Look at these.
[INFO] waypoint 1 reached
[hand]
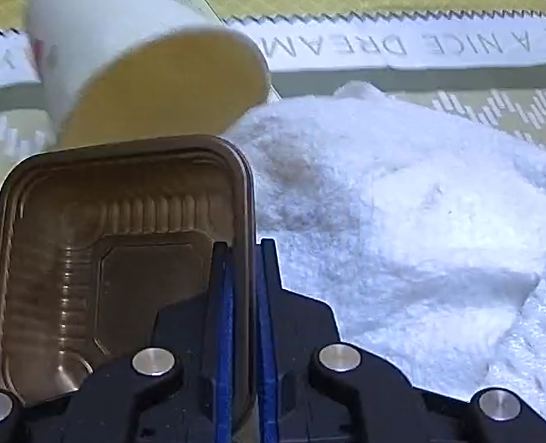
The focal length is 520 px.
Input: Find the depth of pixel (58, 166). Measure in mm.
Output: 119
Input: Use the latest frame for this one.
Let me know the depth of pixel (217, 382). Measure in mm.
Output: 73
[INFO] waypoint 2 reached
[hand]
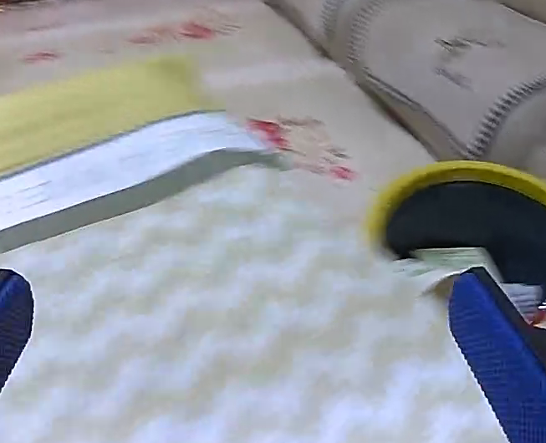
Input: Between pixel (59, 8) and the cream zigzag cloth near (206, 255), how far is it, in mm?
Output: 2115
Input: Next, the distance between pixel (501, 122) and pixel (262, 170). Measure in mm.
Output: 814
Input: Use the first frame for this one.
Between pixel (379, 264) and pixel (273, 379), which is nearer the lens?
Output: pixel (273, 379)
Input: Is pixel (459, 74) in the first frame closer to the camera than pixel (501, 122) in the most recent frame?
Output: yes
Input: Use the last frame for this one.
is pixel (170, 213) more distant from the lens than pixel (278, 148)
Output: no
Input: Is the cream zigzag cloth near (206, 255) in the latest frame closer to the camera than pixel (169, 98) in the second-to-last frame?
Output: no
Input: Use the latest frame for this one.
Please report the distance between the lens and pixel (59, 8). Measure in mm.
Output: 1983
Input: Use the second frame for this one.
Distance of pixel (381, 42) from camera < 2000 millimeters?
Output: yes
